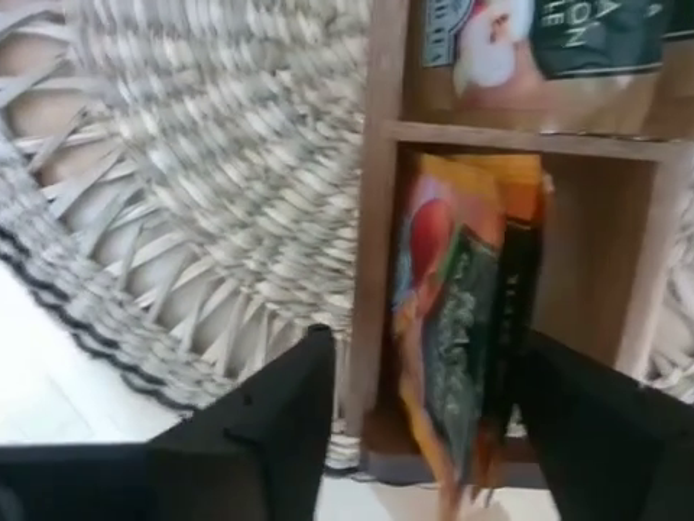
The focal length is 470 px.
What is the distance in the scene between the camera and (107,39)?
0.534 feet

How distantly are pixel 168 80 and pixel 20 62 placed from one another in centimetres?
5.1

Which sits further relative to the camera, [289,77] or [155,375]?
[155,375]

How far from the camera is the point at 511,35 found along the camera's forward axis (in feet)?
0.35

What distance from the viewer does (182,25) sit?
0.16m

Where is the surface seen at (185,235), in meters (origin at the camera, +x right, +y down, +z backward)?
(-0.058, -0.009, -0.174)

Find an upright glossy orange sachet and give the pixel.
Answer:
(453, 326)

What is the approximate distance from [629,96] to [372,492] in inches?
6.80

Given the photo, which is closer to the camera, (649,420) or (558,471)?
(649,420)

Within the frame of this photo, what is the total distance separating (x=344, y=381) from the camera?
0.584ft

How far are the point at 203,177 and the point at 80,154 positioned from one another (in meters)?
0.04

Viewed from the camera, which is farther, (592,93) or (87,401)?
(87,401)

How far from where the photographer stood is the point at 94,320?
0.18 m

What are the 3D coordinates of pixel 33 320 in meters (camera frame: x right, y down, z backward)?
(-0.124, 0.024, -0.194)

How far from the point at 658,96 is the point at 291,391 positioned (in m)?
0.09

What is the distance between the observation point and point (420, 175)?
0.359 feet

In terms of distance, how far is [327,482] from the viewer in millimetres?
196

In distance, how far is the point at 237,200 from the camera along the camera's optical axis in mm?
169
